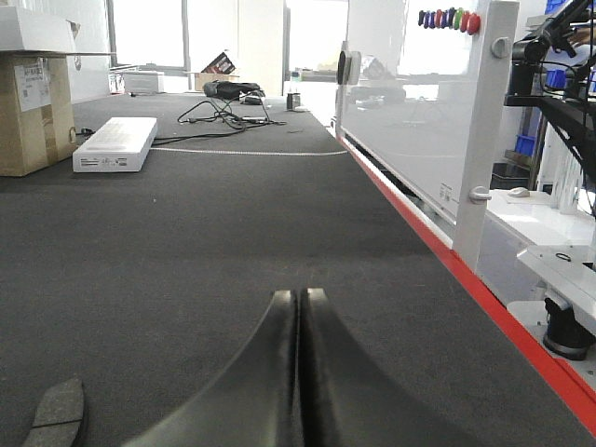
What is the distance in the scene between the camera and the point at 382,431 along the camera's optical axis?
0.202 ft

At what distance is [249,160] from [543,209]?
1.31 metres

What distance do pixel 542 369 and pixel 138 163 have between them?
89.3 centimetres

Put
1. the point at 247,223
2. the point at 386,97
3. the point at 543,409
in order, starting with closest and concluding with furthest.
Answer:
the point at 543,409 < the point at 247,223 < the point at 386,97

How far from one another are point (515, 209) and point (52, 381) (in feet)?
6.10

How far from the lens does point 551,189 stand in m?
2.06

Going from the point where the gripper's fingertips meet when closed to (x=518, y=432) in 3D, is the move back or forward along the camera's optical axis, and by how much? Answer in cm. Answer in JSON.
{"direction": "forward", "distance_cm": 22.4}

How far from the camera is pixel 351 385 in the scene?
0.07 m

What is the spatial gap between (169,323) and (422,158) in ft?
1.95

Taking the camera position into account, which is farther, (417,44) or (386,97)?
(386,97)

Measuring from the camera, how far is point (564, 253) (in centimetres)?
131.0

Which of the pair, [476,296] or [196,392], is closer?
[196,392]

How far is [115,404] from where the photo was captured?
0.35 m

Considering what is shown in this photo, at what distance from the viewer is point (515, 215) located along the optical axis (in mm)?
1806

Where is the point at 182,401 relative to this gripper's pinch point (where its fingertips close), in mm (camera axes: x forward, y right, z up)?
(240, -90, -121)

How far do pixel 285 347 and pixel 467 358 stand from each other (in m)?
0.39

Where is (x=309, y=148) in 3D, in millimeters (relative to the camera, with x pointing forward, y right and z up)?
(1428, 38, 188)

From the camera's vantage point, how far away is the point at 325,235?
72.1 cm

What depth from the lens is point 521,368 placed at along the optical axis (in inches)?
16.47

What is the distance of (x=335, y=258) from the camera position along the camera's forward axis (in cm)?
63.7

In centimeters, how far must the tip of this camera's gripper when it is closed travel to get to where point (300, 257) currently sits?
51.7

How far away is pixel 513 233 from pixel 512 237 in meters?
0.02

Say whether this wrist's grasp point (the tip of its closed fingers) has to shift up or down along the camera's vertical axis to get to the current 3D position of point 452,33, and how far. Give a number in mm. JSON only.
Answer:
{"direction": "up", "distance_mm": 311}

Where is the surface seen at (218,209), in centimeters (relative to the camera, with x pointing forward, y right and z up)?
(81.9, -14.1, -0.2)

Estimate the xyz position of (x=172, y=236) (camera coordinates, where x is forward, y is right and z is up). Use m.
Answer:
(0.691, -0.187, -0.041)

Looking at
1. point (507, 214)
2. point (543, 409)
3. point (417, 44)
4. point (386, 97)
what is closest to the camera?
point (543, 409)
